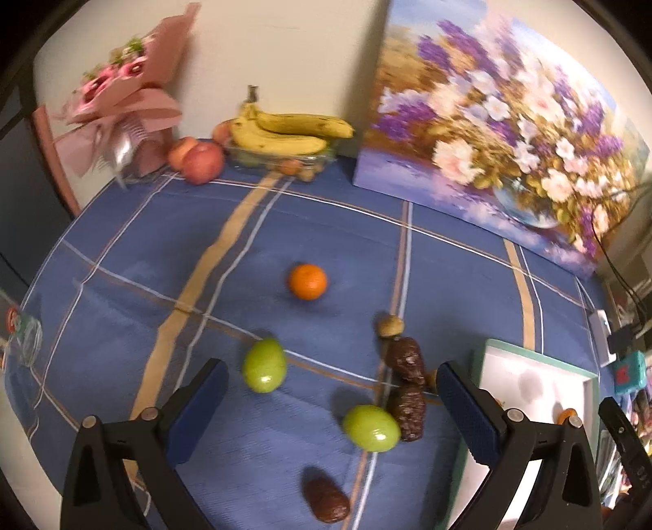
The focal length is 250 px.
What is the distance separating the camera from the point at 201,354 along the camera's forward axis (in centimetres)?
22.1

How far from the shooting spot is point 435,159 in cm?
32.4

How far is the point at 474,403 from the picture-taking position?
72 millimetres

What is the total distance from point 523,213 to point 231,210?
1.583 feet

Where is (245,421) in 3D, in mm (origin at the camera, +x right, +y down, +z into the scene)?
(-77, 122, 194)

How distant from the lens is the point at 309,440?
0.192 m

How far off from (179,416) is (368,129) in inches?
15.52

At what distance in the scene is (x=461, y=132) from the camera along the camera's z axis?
28.1cm

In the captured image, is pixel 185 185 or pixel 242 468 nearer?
pixel 242 468

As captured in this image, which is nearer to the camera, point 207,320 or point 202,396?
point 202,396

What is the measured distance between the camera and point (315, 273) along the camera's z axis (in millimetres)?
255

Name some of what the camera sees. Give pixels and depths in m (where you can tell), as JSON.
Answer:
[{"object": "pink-wrapped bouquet", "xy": [122, 94]}, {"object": "small tan round fruit", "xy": [390, 326], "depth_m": 0.244}, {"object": "worktop", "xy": [143, 261], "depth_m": 0.270}, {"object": "flower painting", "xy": [501, 135], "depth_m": 0.259}]

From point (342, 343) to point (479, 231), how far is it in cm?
31.3

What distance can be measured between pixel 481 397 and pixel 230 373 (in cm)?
21.2

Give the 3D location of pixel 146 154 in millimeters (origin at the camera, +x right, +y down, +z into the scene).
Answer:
(-335, -242, 317)

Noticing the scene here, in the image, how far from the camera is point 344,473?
17.7 centimetres

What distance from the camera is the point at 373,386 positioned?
22.6 centimetres

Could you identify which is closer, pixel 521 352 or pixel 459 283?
pixel 521 352
